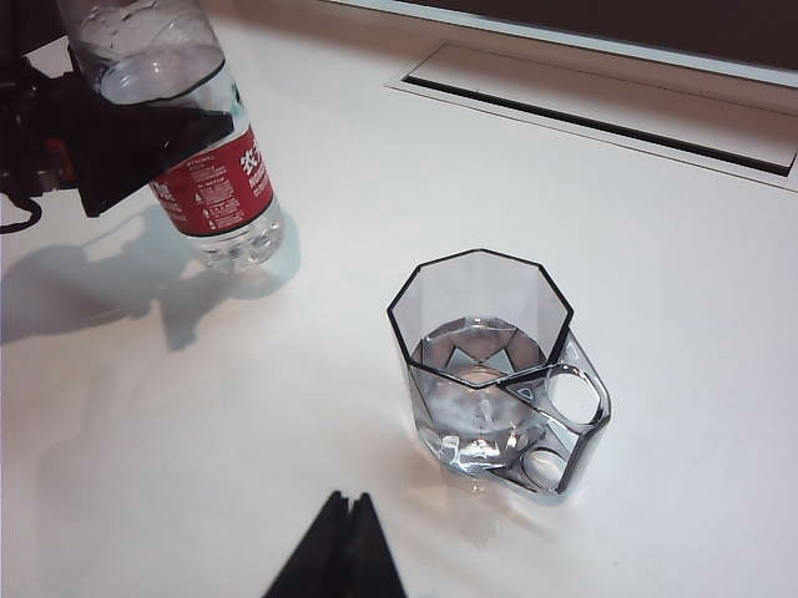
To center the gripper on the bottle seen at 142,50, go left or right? left
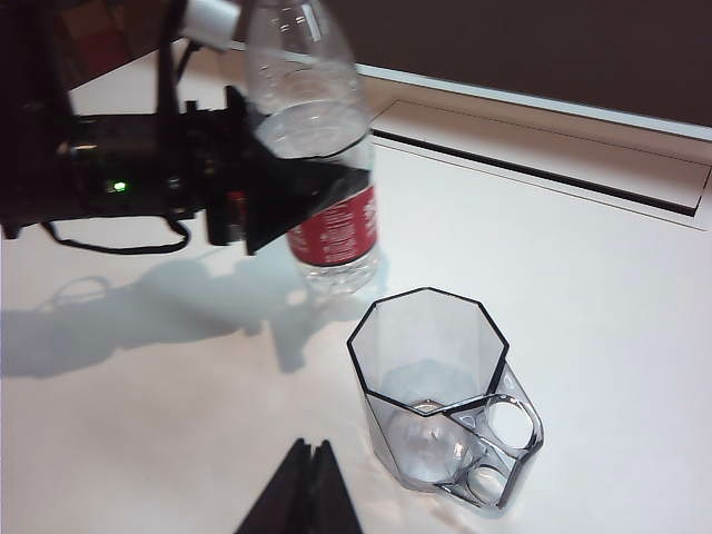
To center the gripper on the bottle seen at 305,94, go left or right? left
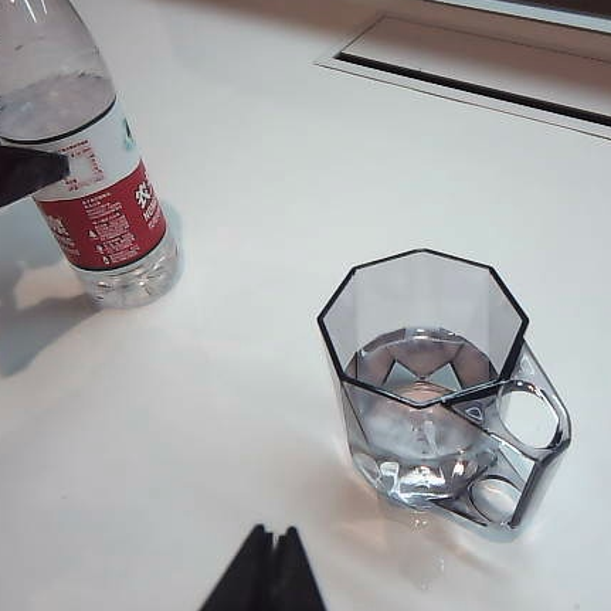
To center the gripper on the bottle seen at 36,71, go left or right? left
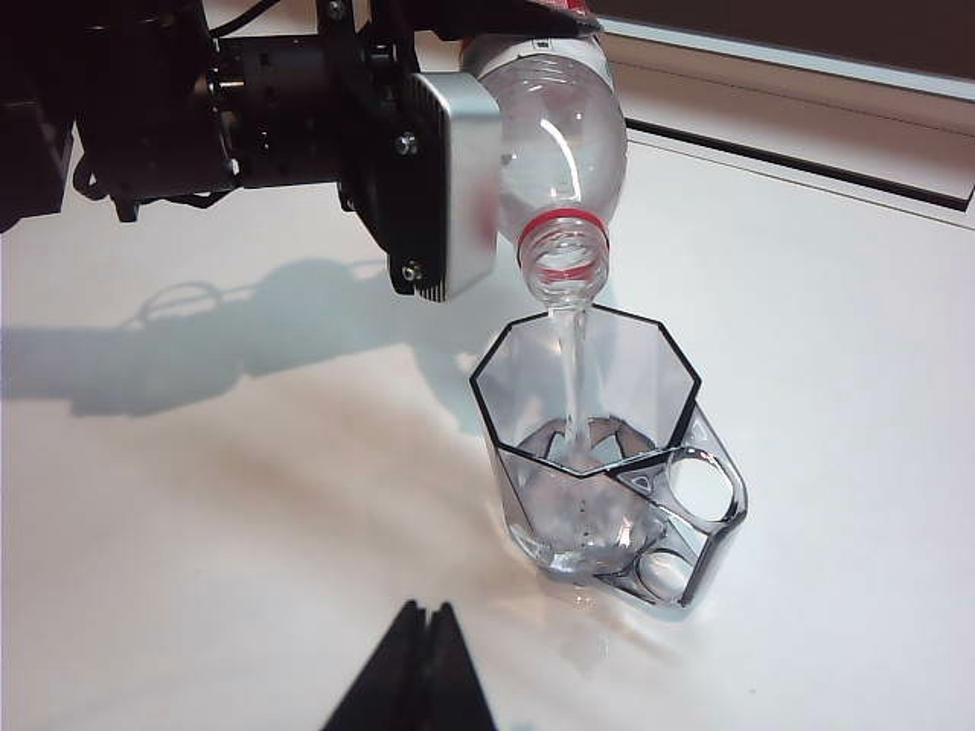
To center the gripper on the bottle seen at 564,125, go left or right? right
